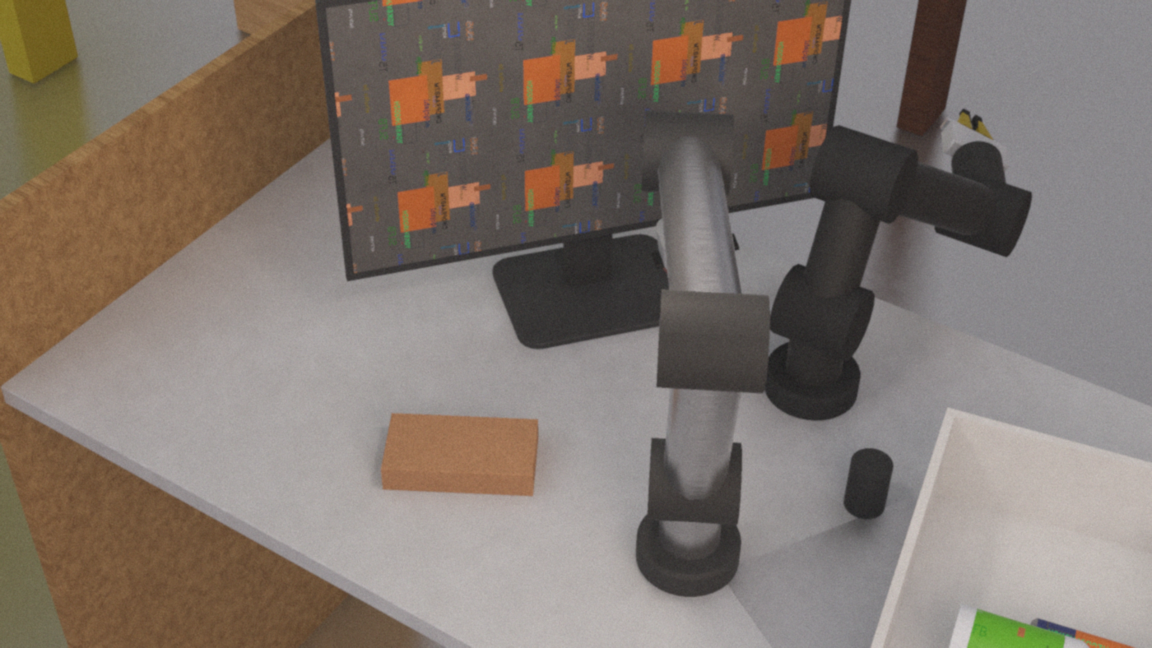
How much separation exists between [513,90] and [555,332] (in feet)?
1.037

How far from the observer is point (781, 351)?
6.070 ft

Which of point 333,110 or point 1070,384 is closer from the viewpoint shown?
point 333,110

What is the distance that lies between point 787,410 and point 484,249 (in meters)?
0.400

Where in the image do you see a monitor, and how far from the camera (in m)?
(559,135), 1.801 m

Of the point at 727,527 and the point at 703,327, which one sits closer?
the point at 703,327

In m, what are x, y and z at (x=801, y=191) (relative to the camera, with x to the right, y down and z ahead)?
(0.278, -0.164, 1.964)

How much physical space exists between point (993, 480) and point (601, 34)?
2.081 feet

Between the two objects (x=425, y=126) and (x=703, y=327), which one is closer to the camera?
(x=703, y=327)

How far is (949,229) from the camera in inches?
73.18

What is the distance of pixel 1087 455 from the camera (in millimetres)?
1618

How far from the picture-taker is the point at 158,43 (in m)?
4.101

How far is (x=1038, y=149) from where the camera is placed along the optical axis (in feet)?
12.459

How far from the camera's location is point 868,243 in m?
1.721

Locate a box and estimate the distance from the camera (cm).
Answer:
(460, 454), 172.4 cm

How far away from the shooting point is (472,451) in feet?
5.670

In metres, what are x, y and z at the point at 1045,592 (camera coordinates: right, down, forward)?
(0.479, 0.274, 1.629)

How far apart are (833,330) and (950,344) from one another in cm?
25.3

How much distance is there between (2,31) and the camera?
12.789ft
